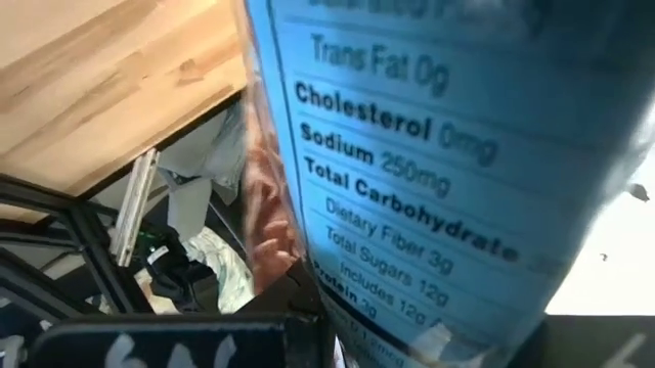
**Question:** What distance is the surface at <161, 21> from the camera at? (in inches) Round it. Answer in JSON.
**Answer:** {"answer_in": 12}

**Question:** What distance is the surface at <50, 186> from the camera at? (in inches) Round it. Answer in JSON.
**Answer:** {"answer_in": 15}

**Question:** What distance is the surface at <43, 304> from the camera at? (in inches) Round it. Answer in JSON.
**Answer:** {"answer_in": 11}

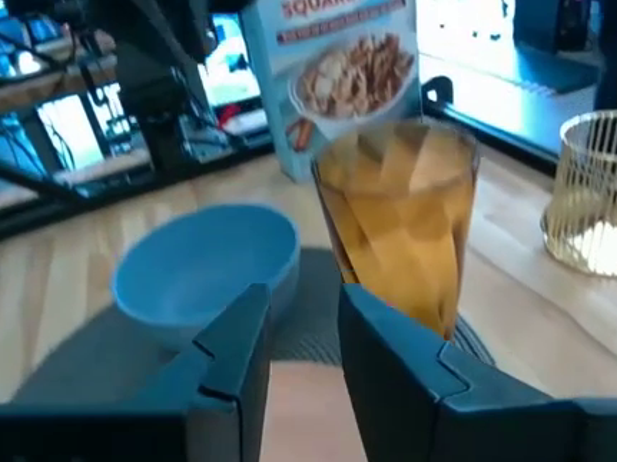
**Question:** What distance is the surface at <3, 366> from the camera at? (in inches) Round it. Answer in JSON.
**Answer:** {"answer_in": 15}

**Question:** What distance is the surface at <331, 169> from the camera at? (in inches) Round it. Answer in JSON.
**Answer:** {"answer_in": 11}

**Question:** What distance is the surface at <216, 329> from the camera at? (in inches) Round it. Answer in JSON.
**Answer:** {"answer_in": 3}

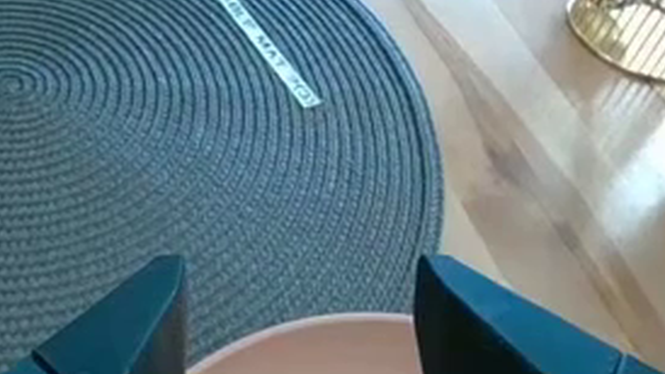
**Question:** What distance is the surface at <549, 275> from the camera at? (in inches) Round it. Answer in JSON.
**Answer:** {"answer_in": 13}

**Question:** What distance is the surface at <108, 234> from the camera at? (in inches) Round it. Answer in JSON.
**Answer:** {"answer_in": 11}

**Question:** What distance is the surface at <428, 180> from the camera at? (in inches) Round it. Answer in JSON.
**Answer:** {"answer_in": 13}

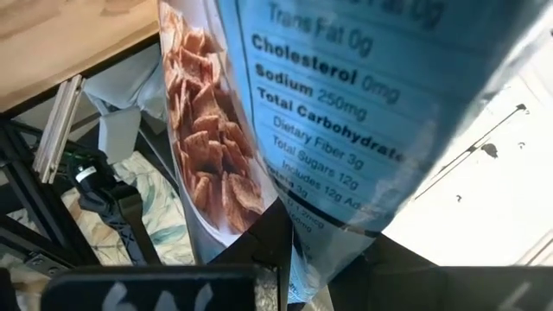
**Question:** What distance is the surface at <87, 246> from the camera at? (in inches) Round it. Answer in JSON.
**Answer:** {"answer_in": 14}

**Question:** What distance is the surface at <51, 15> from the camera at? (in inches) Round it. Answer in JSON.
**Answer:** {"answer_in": 11}

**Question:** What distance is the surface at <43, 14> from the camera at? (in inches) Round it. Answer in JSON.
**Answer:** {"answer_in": 11}

